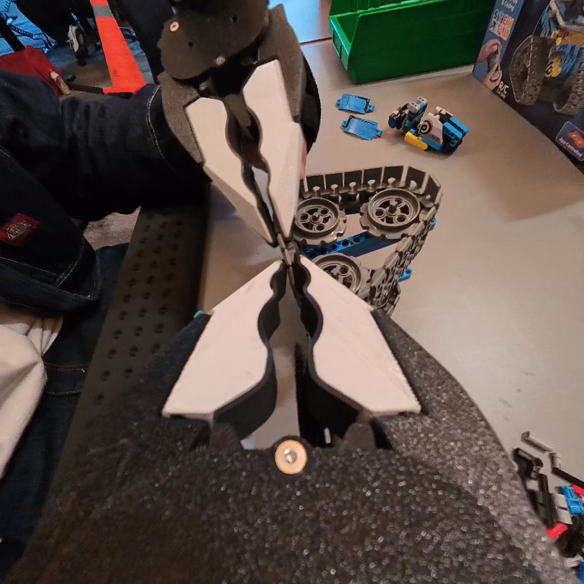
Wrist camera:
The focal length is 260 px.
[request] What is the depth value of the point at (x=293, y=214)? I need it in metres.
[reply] 0.152 m.
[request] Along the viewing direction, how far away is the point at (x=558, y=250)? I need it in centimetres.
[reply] Approximately 28.9 cm.
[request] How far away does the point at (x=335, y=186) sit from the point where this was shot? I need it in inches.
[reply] About 7.0 in from the camera.
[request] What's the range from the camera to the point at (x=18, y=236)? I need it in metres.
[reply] I'd estimate 0.288 m.
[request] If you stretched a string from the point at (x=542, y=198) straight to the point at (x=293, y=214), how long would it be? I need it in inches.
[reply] Roughly 14.4 in.
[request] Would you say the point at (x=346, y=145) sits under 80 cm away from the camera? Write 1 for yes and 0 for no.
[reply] 1
